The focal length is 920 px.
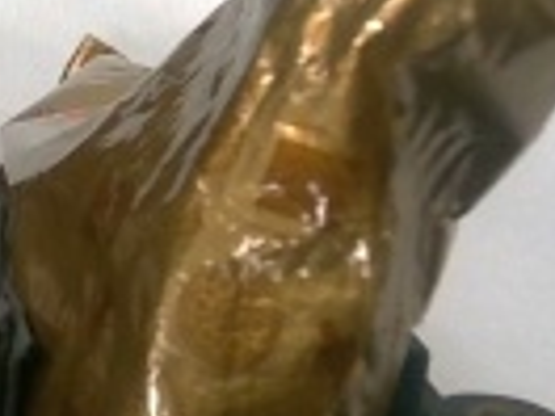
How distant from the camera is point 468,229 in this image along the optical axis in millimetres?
186

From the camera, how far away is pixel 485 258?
0.18 metres

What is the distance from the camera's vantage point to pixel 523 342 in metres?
0.18

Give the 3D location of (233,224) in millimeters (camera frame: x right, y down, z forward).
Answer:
(-3, 1, 64)

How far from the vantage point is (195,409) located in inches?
2.45

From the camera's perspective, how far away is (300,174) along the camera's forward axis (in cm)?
6.6

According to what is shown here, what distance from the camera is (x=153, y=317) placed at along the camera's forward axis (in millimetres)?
63

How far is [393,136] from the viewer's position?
0.07 metres

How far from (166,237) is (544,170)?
13.1cm

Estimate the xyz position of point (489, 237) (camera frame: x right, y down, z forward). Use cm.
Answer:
(3.7, 0.6, 18.4)

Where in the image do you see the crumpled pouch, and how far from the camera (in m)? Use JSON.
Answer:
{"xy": [245, 355], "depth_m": 0.063}

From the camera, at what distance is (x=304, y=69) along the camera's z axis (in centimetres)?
6.7

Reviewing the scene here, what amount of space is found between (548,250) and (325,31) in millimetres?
122
